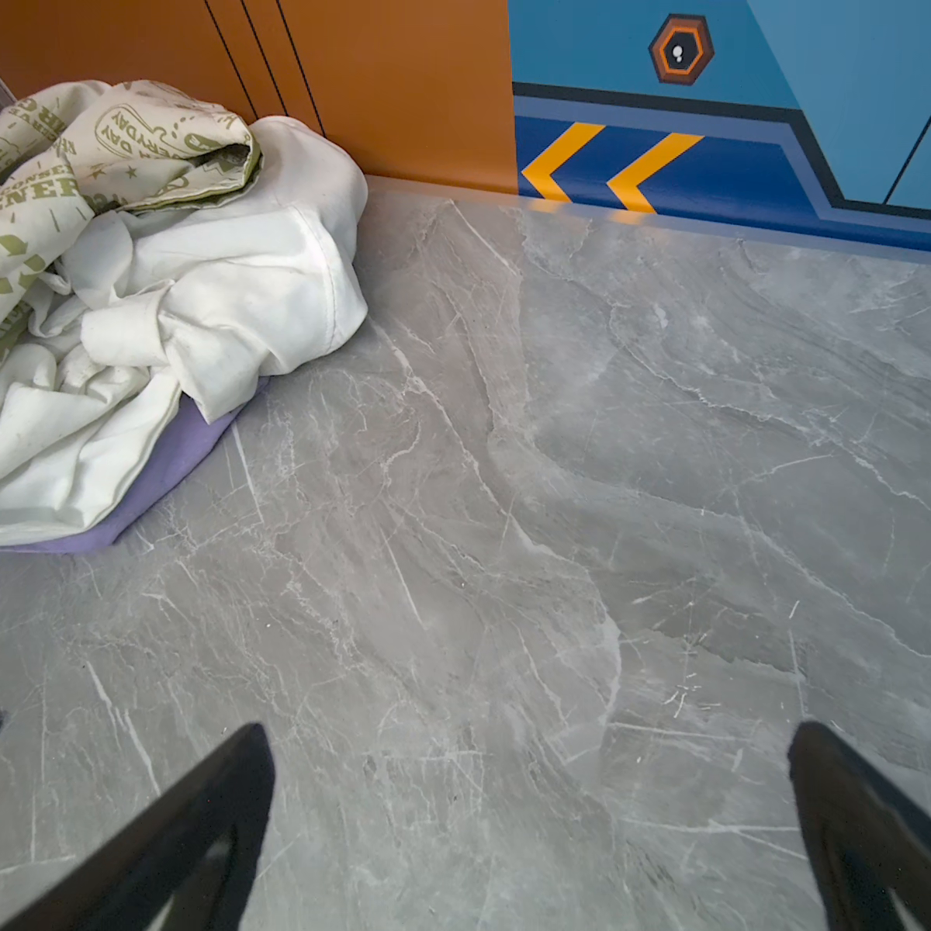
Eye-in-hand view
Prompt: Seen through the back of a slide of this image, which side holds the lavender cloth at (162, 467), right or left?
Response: Right

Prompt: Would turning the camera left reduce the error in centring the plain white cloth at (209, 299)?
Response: Yes

